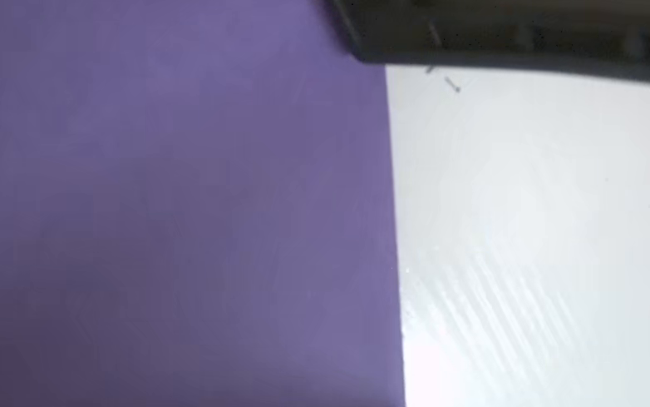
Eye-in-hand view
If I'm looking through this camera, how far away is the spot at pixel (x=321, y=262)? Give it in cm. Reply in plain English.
I'd say 9.8 cm.
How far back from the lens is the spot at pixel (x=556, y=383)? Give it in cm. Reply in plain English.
I'd say 11.6 cm.
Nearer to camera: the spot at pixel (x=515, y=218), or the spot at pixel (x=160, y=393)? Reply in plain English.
the spot at pixel (x=160, y=393)
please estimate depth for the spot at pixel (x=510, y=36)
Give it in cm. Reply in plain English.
About 8.1 cm.
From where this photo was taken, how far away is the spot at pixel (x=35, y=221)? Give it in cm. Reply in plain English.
Its depth is about 8.3 cm.
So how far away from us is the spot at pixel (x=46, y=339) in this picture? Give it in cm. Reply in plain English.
Depth: 8.5 cm.
